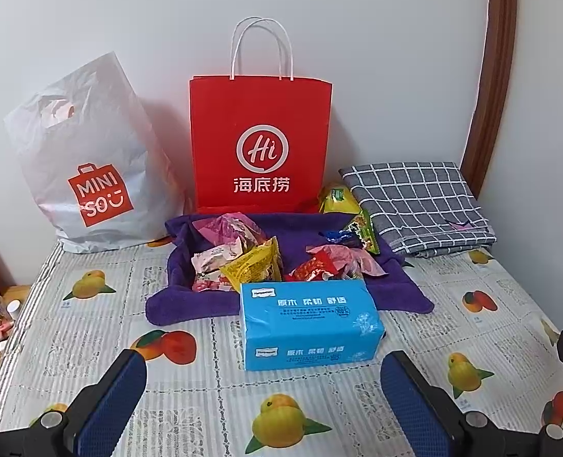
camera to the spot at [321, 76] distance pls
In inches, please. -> 22.6 inches
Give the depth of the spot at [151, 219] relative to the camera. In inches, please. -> 19.4 inches
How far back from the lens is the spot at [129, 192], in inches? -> 17.8 inches
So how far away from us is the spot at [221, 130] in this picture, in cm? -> 47.9 centimetres
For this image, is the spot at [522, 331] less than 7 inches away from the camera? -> no
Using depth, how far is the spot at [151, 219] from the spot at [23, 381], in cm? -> 32.3 centimetres
